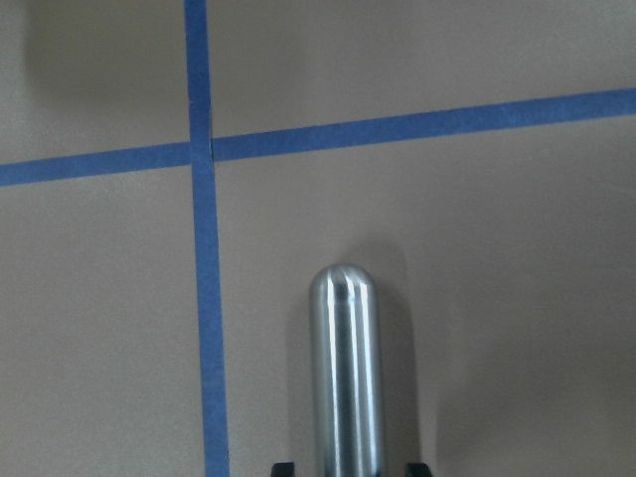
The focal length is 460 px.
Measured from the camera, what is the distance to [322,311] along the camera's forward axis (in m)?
0.158

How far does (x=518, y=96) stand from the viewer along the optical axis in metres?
0.169

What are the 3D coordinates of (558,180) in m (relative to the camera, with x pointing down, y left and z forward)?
(-0.022, -0.086, 0.164)

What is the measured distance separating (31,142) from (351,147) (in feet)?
0.463

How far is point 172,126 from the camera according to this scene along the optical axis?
191mm

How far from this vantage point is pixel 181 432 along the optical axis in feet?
0.595

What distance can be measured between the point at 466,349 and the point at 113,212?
15.0 cm

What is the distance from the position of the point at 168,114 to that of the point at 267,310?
0.299ft

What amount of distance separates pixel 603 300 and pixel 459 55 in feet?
0.335

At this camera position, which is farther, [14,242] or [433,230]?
[14,242]

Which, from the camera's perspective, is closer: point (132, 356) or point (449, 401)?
point (449, 401)

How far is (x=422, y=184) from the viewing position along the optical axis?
0.566ft

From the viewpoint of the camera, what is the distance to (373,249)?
0.570 feet

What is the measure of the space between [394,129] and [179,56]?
9.5 centimetres

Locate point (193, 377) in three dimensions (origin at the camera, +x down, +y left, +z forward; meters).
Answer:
(0.054, 0.049, 0.182)

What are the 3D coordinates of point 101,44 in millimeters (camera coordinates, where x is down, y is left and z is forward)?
(-85, 94, 200)

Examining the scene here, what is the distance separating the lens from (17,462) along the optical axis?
0.632ft

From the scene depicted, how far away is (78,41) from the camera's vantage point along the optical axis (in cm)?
20.2

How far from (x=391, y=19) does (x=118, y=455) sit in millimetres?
203

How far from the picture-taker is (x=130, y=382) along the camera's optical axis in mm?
186
